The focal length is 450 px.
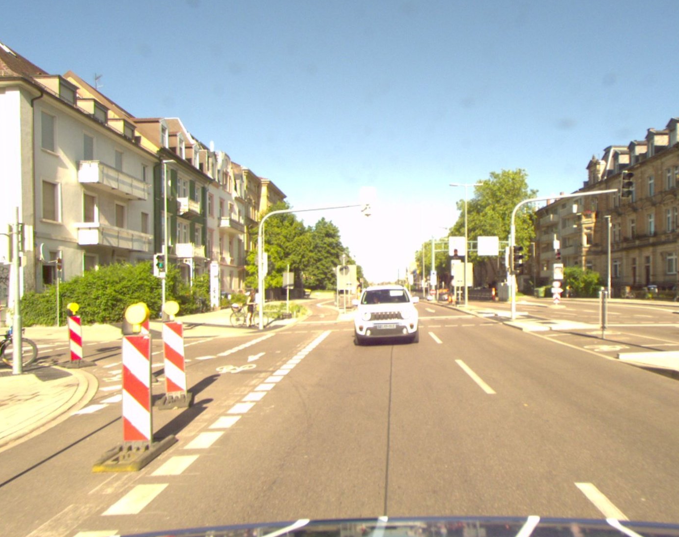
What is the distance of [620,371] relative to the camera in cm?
799

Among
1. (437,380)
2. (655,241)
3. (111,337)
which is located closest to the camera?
(437,380)

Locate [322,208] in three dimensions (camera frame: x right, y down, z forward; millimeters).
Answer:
(-644, -2624, 20299)

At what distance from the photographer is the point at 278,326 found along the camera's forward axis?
71.9ft

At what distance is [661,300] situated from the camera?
3602cm

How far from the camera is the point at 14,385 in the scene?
30.7 feet

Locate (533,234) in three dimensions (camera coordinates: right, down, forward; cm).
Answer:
(2962, -506, 6535)

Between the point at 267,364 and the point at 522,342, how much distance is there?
24.3 ft

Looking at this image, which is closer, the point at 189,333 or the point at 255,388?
the point at 255,388

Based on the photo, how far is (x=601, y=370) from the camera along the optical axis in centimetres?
822

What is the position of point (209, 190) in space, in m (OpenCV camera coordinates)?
(-12.33, -7.44, 45.54)

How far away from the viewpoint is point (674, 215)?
1543 inches

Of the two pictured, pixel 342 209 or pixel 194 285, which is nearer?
pixel 342 209

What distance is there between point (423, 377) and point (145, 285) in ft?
65.0

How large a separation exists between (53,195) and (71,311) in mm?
6766

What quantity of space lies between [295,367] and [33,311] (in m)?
17.7

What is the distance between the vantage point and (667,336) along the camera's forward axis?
13023mm

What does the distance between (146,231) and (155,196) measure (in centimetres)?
281

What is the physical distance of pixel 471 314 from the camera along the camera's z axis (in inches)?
937

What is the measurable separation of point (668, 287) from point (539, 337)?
34.1 metres

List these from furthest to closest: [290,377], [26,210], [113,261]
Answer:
[113,261], [26,210], [290,377]

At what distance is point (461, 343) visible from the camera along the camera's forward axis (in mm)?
12938

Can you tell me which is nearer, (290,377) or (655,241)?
(290,377)
